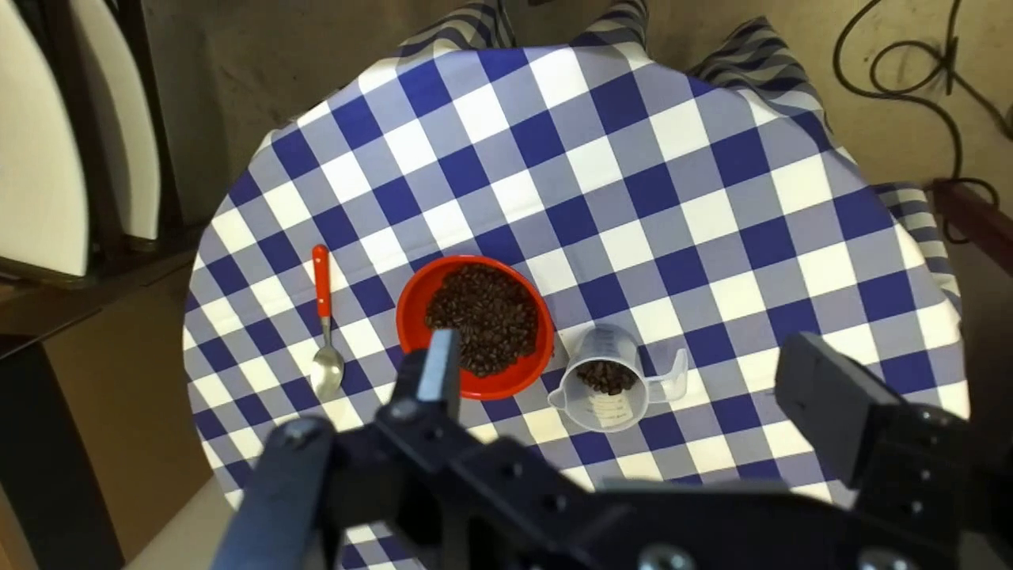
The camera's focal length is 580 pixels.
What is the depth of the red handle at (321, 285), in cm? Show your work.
True size ≈ 8.5 cm
Opposite edges: (320, 244), (323, 316)
Size in the image = √((323 − 320)² + (316 − 244)²) = 72 px
Depth = focal length × true size / size in the image = 580 × 8.5 / 72 = 68.5 cm
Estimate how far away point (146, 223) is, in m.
1.066
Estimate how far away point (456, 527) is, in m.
0.097
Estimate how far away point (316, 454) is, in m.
0.101
